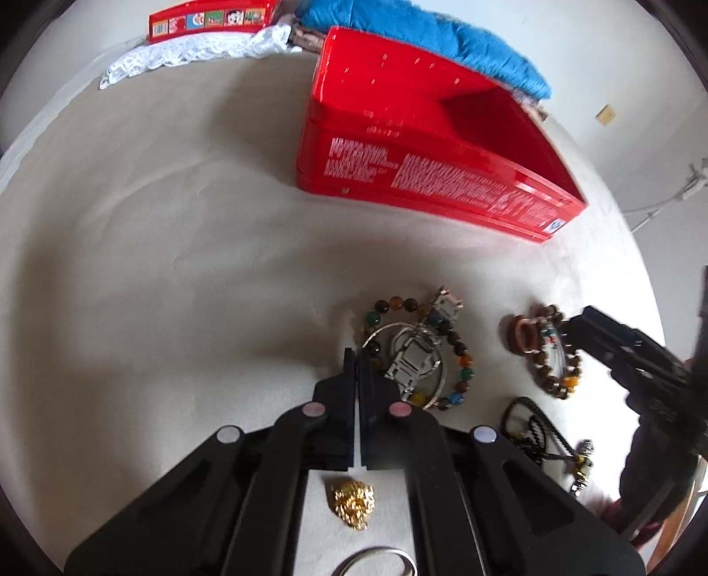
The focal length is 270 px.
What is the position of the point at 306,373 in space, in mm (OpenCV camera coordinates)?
(-24, 40, 128)

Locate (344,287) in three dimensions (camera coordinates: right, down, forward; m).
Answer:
(-0.006, -0.002, 0.151)

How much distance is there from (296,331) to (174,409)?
0.077 metres

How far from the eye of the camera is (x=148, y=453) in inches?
3.47

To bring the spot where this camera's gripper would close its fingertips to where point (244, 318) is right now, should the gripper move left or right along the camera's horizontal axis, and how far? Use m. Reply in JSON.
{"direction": "left", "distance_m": 0.057}

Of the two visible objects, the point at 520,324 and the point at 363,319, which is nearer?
the point at 363,319

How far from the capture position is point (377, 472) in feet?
0.382

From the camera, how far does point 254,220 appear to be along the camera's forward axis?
0.153m

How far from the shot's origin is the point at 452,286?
17.2 cm

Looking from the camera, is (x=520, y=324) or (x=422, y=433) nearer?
(x=422, y=433)

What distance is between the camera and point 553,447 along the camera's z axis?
0.144 metres

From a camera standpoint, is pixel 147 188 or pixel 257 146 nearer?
pixel 147 188

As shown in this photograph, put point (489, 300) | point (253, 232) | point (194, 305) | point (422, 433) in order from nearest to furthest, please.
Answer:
point (422, 433), point (194, 305), point (253, 232), point (489, 300)

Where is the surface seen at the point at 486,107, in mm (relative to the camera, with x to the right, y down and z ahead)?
(182, -257, 283)

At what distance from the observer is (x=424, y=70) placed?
9.96 inches

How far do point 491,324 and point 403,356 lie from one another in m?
0.076

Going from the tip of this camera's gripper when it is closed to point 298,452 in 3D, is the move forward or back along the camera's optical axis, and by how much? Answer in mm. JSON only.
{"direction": "back", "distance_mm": 72}

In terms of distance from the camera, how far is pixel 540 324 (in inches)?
6.80

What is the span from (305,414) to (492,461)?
5.4 centimetres

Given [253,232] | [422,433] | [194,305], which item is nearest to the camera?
[422,433]

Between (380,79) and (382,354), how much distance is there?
1.087 ft

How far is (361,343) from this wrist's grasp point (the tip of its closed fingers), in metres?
0.014

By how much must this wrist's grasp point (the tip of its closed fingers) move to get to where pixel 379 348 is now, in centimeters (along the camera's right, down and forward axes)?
(1.3, -0.5, 0.8)

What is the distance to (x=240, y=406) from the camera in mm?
114

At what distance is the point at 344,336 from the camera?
0.462 ft

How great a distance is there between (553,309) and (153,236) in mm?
300

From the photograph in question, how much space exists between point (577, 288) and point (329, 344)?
266 mm
